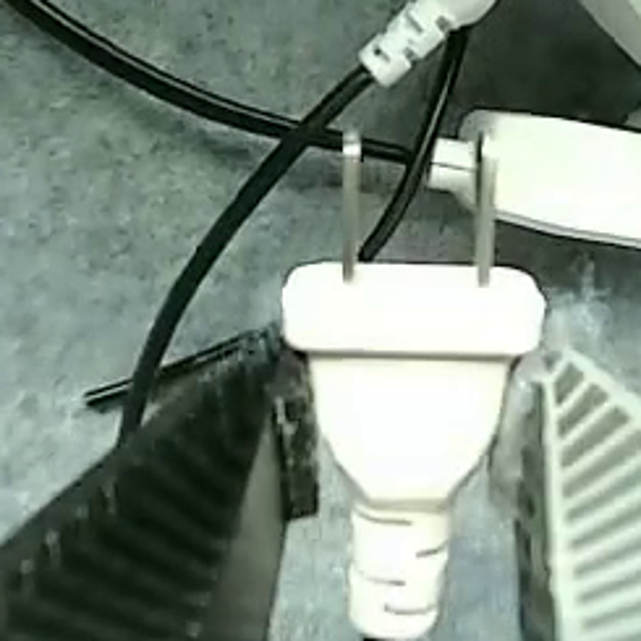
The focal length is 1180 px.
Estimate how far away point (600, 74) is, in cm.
24.6
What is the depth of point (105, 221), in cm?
22.1
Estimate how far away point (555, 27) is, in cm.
24.3
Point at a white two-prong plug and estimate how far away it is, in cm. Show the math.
Location: (409, 346)
Endpoints: (290, 346), (499, 423)
Apparent span = √((499 - 290)² + (423 - 346)²) = 223 px
True span ≈ 2.4 cm
Distance = focal length × true span / apparent span = 1180 × 2.4 / 223 = 12.7 cm
